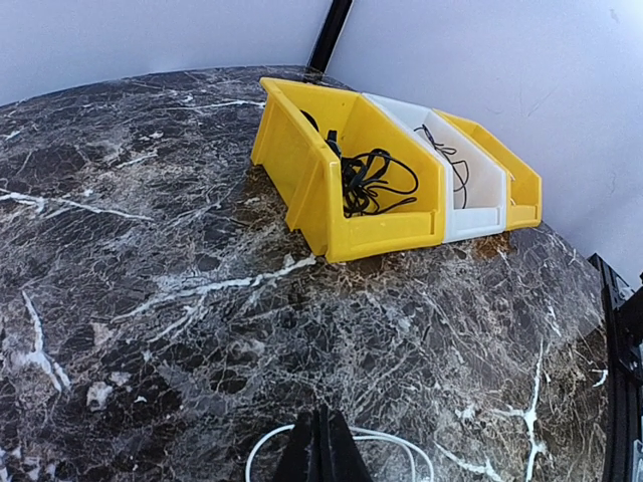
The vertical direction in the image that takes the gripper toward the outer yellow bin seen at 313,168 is up.
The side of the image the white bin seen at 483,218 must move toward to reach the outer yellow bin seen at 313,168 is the left.
